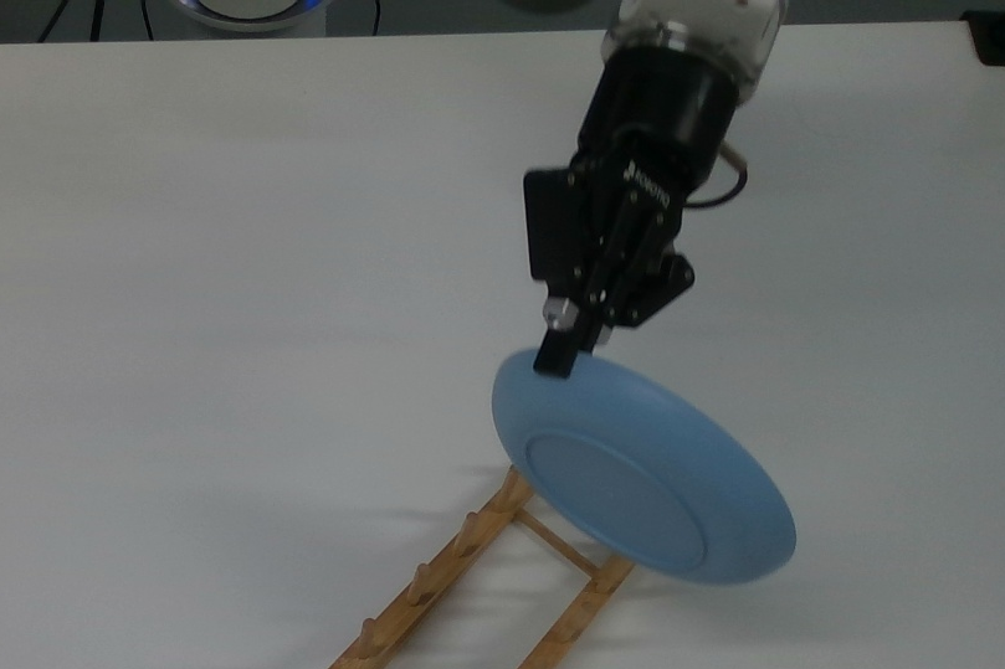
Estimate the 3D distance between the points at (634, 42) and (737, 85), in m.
0.06
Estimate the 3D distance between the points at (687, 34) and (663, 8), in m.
0.02
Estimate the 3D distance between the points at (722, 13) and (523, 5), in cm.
18.7
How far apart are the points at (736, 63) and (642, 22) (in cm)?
5.4
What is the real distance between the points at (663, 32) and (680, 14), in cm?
2.0
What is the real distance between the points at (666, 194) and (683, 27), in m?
0.09
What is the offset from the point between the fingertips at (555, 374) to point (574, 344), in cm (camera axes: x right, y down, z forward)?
0.8, -1.5, -1.1
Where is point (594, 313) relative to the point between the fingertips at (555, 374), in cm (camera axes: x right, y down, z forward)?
2.1, -3.3, 0.0
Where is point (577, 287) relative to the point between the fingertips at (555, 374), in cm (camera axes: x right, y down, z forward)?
0.9, -4.6, -1.2
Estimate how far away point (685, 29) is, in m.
0.58
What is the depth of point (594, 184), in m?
0.58
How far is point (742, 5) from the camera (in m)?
0.54
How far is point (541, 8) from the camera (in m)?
0.71
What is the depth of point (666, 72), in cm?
57.9
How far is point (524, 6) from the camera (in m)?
0.71
